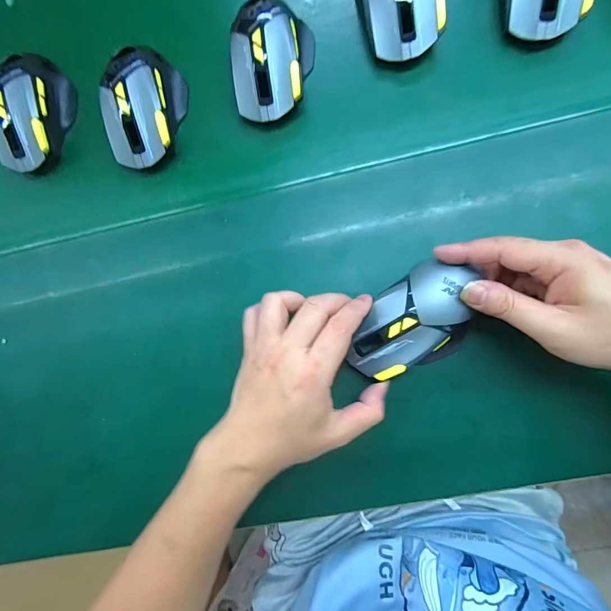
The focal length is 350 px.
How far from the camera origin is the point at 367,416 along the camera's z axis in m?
0.267

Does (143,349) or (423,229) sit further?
(143,349)

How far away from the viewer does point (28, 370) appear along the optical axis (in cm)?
35.0

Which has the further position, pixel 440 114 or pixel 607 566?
pixel 607 566

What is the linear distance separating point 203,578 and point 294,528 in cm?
15.2

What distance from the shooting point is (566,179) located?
28.7cm

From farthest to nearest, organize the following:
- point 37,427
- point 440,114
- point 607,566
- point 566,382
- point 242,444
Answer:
point 607,566 > point 37,427 > point 440,114 > point 566,382 > point 242,444

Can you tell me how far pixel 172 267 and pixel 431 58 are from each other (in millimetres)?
304

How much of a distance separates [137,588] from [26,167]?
0.380 metres

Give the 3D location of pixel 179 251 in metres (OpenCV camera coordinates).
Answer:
(-0.117, -0.050, 0.332)

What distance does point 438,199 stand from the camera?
30.2cm

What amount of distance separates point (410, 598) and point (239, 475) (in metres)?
0.194

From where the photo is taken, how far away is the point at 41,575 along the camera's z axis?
485 millimetres

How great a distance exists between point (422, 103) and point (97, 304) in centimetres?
35.8

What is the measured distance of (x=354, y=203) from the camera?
12.20 inches

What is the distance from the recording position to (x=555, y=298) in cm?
22.9

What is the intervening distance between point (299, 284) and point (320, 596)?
30.0 centimetres

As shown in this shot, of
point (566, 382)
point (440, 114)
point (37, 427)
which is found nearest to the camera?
point (566, 382)

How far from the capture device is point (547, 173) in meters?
0.289

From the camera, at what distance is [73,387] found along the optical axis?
13.65 inches

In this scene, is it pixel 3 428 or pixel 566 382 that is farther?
pixel 3 428

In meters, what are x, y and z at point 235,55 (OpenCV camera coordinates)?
(-0.060, -0.218, 0.313)

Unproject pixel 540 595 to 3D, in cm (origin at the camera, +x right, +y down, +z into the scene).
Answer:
(16.9, 20.9, 23.7)
